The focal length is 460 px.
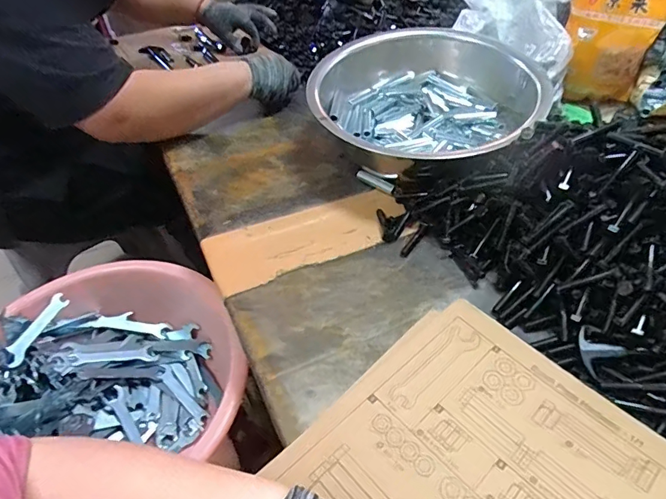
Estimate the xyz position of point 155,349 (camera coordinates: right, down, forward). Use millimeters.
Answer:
(-267, 150, 697)

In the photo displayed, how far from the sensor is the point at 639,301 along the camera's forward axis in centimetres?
45.8

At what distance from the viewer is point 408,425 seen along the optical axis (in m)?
0.41

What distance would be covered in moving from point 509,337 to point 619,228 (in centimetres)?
16.2

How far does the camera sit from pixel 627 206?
1.593ft

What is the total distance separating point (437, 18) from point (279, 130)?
1.904 ft

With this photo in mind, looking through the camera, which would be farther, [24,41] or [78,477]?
[24,41]

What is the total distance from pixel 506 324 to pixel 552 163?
0.625ft

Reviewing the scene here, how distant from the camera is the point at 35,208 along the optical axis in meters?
0.91

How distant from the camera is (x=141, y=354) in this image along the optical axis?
68.1cm

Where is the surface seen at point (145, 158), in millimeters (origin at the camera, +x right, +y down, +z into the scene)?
(-367, -179, 908)

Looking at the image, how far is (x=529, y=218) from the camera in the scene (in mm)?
537

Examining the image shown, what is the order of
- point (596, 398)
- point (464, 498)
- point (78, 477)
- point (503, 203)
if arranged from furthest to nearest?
point (503, 203) → point (596, 398) → point (464, 498) → point (78, 477)

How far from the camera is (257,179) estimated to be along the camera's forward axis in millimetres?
718

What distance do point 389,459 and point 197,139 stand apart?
622 millimetres

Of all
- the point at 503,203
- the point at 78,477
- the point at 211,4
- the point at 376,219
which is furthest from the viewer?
the point at 211,4

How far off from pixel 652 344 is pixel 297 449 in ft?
1.16

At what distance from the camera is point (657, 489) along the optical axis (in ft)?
1.23

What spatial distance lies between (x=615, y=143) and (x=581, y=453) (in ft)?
1.04

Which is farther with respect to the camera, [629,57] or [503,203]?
[629,57]

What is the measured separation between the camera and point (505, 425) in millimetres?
413

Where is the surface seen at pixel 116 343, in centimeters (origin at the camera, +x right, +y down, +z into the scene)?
(-31.7, 13.8, 67.8)
